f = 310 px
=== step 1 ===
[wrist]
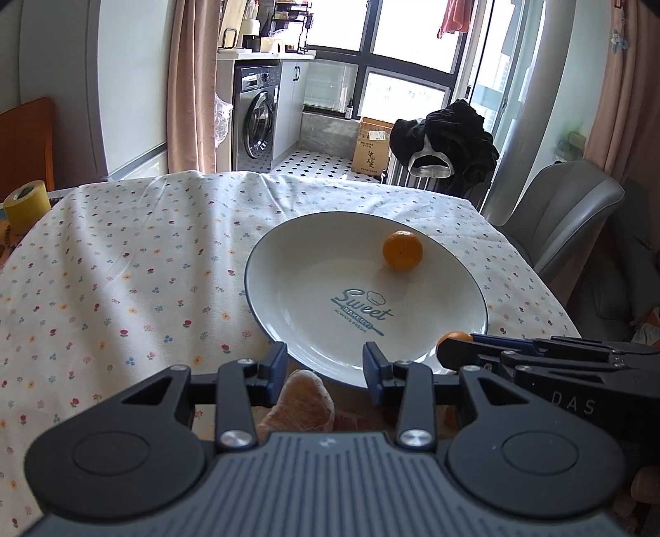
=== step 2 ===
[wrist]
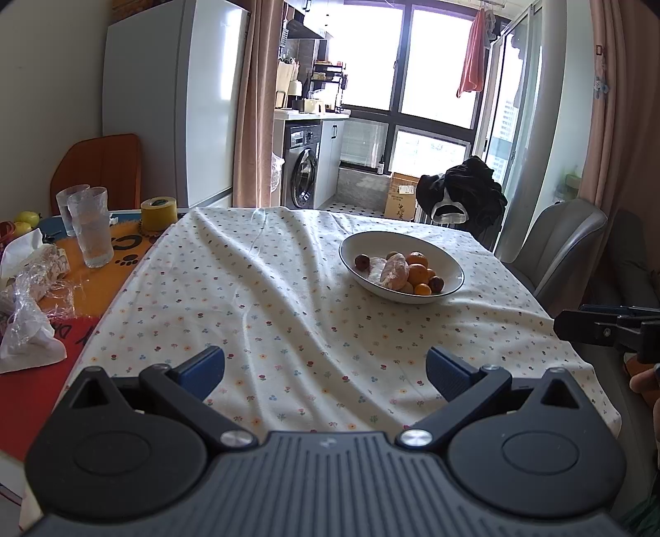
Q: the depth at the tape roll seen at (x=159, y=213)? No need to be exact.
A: 56 cm
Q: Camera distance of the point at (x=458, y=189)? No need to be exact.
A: 132 cm
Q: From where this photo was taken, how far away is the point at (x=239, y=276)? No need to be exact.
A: 45 cm
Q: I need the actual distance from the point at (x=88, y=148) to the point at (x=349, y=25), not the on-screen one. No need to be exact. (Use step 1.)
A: 245 cm
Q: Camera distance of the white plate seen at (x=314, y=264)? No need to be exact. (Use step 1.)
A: 29 cm
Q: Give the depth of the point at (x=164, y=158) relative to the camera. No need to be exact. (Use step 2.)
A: 99 cm
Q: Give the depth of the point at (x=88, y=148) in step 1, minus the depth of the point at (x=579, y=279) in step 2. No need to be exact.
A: -39 cm
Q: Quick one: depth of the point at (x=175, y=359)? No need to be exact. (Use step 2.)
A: 30 cm
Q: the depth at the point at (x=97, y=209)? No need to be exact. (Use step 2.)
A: 39 cm
